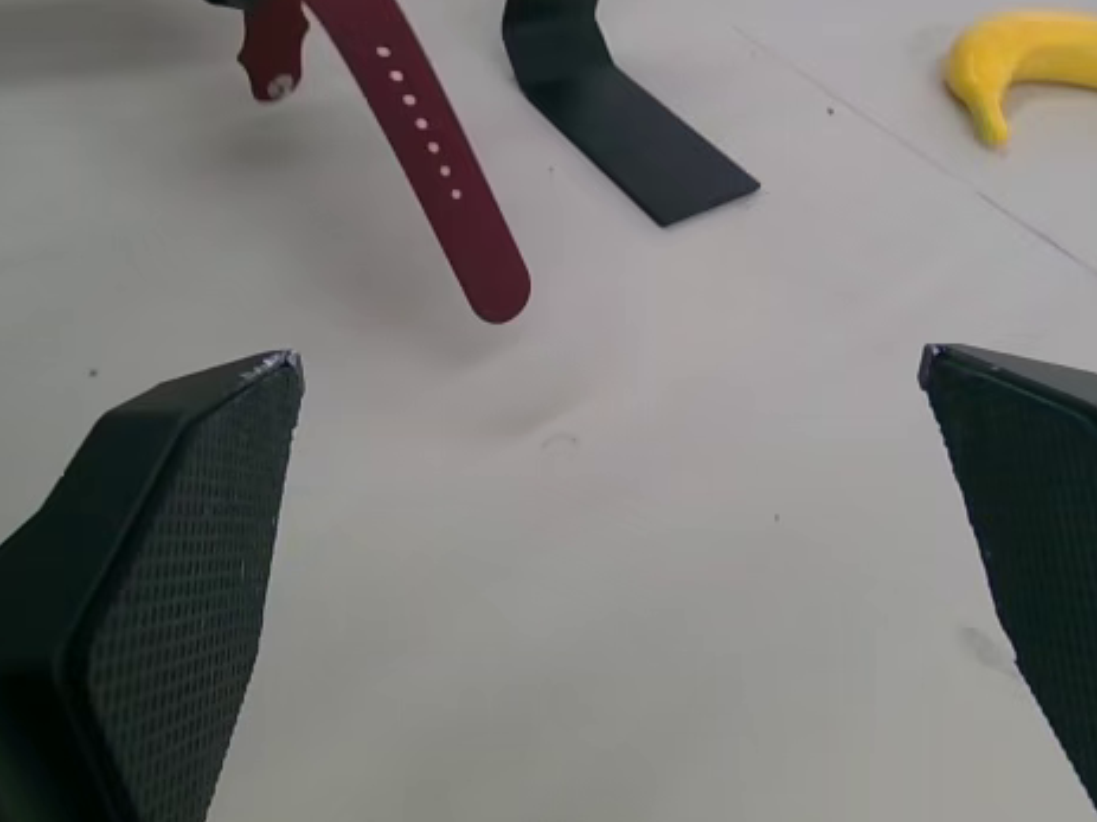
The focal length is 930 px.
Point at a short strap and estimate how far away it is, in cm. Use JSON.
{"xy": [266, 50], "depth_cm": 32.2}
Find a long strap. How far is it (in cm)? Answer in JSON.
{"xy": [415, 126], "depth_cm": 25.5}
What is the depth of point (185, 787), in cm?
6.9
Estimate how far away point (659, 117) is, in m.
0.406
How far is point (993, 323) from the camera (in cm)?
34.7
